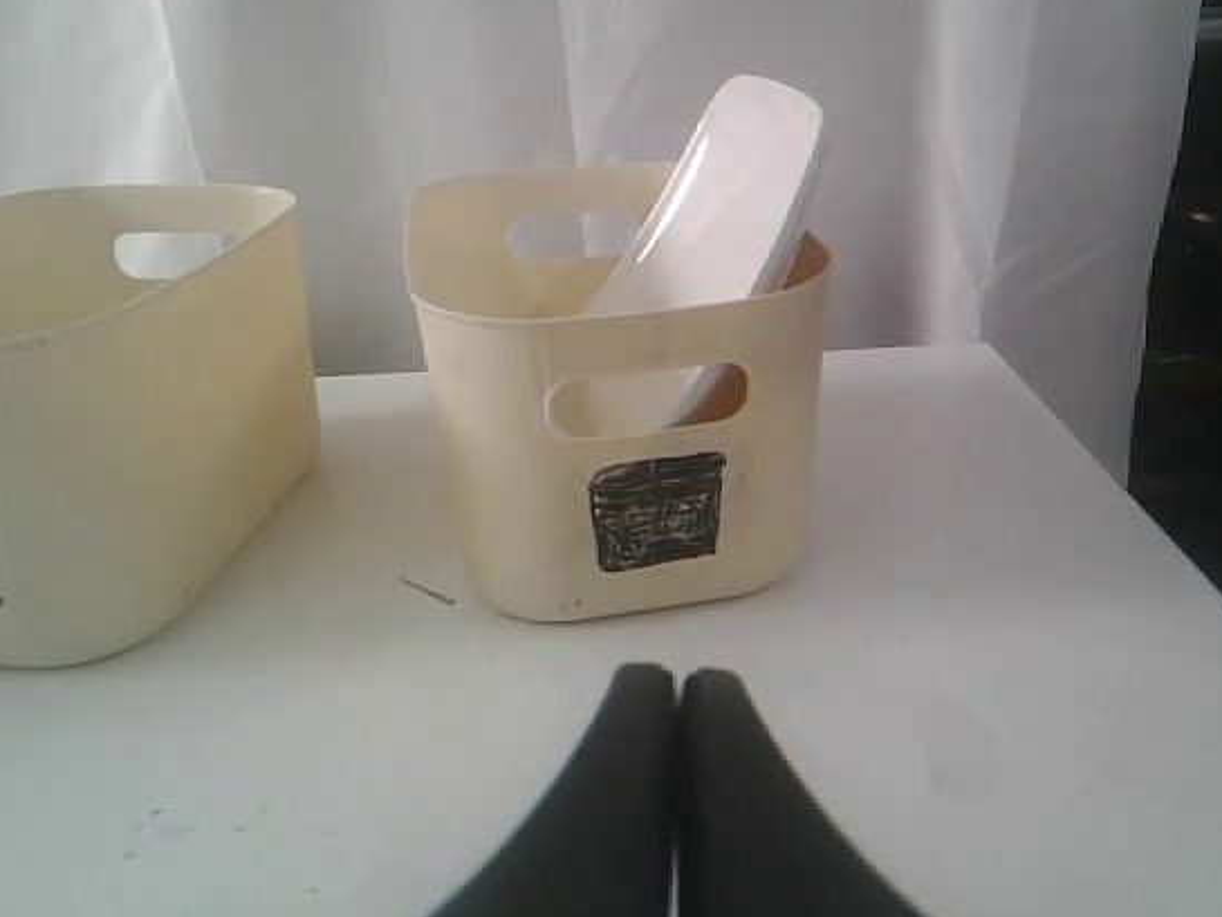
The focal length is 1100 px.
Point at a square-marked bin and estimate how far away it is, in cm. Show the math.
Pixel: (586, 519)
Opposite edges: (438, 405), (820, 373)
Size in the image = sqrt((820 - 438)**2 + (405 - 373)**2) = 383 px
Real size ~ 15.1 cm
Depth = focal length * real size / size in the image = 1100 * 15.1 / 383 = 43.4 cm
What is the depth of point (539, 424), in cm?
41.3
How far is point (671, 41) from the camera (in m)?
0.70
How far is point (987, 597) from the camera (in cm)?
46.9
